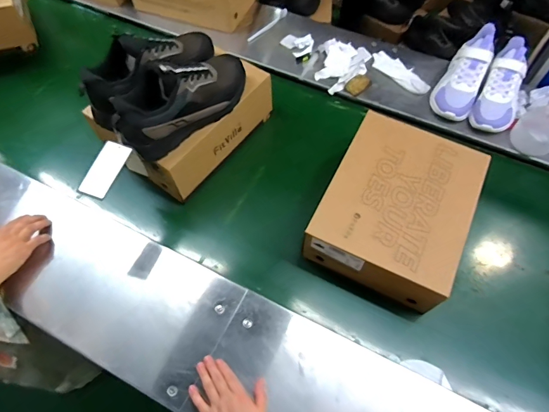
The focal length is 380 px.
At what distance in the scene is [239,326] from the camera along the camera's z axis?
684mm

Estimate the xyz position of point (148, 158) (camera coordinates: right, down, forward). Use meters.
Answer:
(-0.238, -0.089, 0.708)

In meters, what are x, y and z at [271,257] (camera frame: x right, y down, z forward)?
(-0.007, 0.104, 0.770)

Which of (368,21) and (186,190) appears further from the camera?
(368,21)

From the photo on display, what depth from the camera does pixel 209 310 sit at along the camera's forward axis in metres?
0.703

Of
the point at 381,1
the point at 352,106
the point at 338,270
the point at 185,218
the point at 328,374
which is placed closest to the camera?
the point at 328,374

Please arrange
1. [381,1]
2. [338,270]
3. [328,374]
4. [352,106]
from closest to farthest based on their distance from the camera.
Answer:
[328,374]
[338,270]
[352,106]
[381,1]

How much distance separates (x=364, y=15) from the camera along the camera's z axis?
1934 millimetres

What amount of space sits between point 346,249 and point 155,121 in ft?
1.330

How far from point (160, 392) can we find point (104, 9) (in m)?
1.119

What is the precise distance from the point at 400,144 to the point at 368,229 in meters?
0.201

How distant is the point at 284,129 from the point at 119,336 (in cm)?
57.7

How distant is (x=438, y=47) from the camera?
5.928 feet

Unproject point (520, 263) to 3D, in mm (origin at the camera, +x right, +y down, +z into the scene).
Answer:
(499, 118, 764)

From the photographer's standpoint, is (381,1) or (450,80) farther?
(381,1)

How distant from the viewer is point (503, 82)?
0.845 m

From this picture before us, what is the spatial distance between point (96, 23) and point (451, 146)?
1.087m

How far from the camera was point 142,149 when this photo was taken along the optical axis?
69.2cm

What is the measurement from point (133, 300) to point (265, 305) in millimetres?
254

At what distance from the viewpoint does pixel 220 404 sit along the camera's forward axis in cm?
60.0

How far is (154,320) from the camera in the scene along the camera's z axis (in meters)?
0.701

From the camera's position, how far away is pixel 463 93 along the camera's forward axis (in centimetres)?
87.6

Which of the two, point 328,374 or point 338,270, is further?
point 338,270
